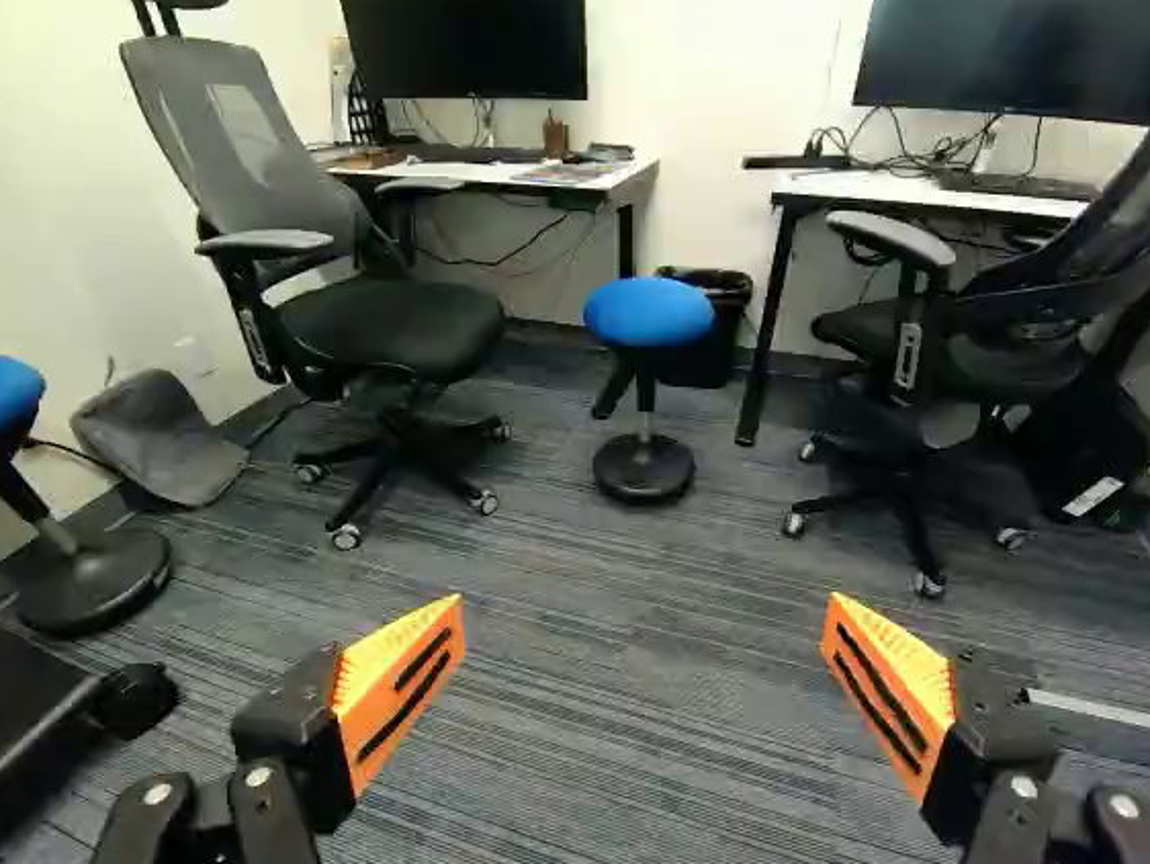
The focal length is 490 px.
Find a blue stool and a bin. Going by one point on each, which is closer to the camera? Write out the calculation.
Blue stool: at (641, 318), depth: about 112.6 cm
Bin: at (704, 363), depth: about 196.0 cm
Depths: 112.6 < 196.0
Closer to the camera: blue stool
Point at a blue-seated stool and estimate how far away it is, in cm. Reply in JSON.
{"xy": [95, 580], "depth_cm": 112.3}
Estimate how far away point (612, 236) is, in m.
1.988
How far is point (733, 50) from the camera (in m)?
1.540
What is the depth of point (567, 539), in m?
1.380
